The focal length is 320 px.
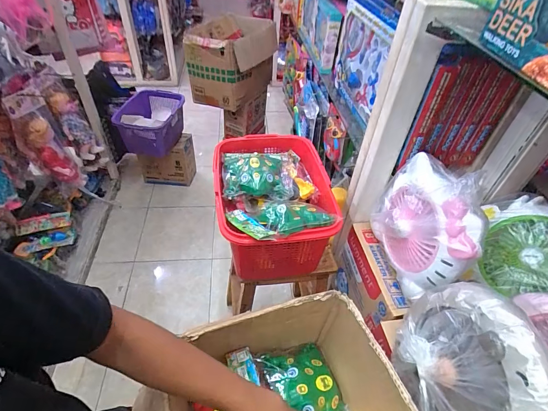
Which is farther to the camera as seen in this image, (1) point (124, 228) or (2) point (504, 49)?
(1) point (124, 228)

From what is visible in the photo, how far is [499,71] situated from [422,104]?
19.0 centimetres

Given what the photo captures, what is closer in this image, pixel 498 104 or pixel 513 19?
pixel 513 19

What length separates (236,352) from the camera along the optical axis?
571 millimetres

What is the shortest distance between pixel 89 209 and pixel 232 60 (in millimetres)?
1084

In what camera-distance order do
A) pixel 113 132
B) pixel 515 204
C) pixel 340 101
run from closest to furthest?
pixel 515 204 → pixel 340 101 → pixel 113 132

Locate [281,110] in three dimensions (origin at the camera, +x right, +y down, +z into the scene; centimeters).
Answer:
(5.7, -76.1, 254.9)

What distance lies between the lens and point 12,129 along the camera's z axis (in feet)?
3.968

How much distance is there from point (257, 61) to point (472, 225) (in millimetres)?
1170

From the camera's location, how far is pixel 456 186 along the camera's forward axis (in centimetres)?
54.4

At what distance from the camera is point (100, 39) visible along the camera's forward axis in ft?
5.311

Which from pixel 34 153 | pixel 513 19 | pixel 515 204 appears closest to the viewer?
pixel 513 19

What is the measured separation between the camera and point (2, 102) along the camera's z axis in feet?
3.832

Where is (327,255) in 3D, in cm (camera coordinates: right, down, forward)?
(15.6, 14.6, 92.1)

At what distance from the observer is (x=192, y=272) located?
159.8cm

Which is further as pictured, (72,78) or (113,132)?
(113,132)

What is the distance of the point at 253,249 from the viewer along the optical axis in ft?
2.663

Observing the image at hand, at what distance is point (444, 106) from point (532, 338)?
0.497 m

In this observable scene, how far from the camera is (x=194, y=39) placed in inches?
58.56

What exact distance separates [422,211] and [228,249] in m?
1.138

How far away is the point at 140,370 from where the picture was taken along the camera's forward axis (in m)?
0.366

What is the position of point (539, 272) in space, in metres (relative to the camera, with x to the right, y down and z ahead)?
(0.514, 0.129, 0.614)

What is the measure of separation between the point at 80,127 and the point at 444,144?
155.9 cm
